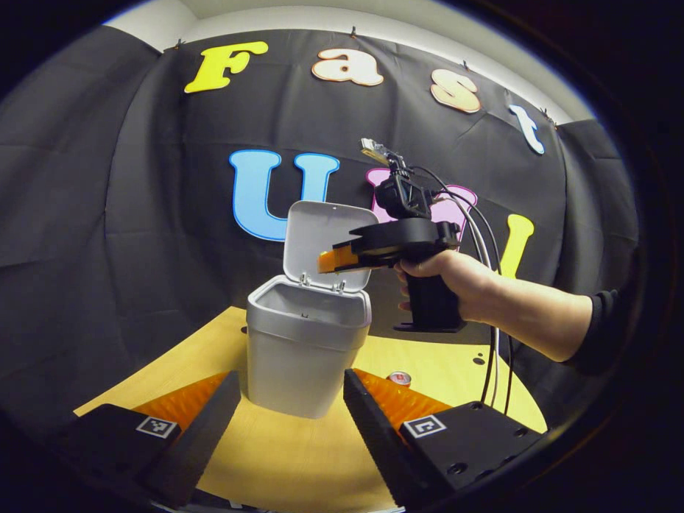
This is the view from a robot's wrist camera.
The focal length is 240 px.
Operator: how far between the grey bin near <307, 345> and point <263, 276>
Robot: About 18.2 in.
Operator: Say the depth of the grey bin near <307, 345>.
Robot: About 13.3 in.
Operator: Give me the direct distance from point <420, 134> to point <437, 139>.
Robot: About 2.4 in.
